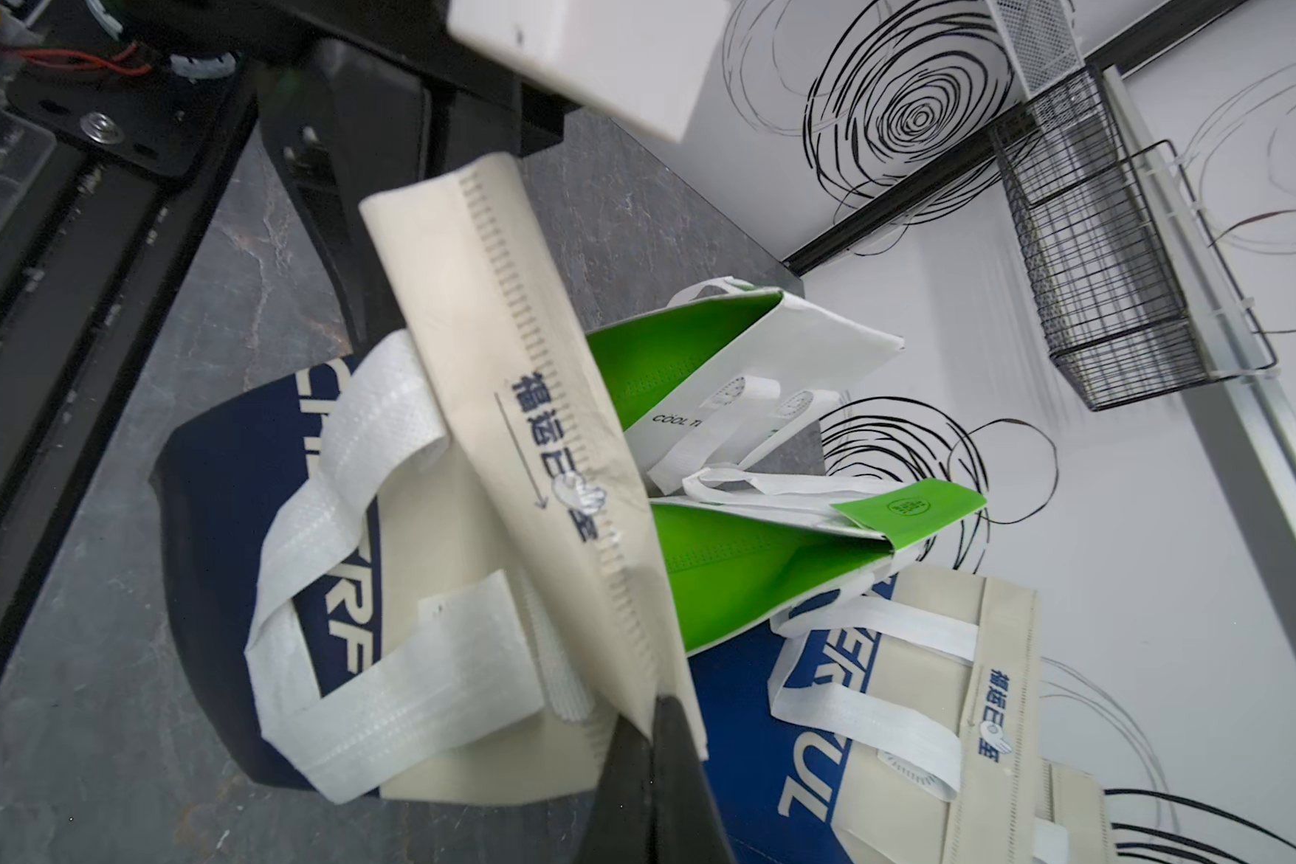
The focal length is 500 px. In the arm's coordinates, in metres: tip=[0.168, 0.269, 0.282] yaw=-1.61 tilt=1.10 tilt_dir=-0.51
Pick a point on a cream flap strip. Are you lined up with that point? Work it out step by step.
Cream flap strip: at (519, 388)
Going straight down, the gripper lands at: (329, 704)
Error right in the picture ≈ -0.037 m, ignoring height (the point only appears right of the landing spot because of the viewpoint)
Error up in the picture ≈ 0.053 m
Picture right, in the arm's axes = (cos(yaw), sin(yaw)) = (cos(-1.61), sin(-1.61)) = (-0.039, -0.999)
Picture up, in the arm's axes = (-sin(yaw), cos(yaw)) = (0.999, -0.039)
Move = error right × picture right + error up × picture up = -0.037 × (-0.039, -0.999) + 0.053 × (0.999, -0.039) = (0.054, 0.035) m
Goal = tip + move = (0.168, 0.269) + (0.054, 0.035) = (0.222, 0.304) m
Distance to move = √(0.054² + 0.035²) = 0.064 m
Lined up (within 0.02 m)? 0.064 ≥ 0.02, so no
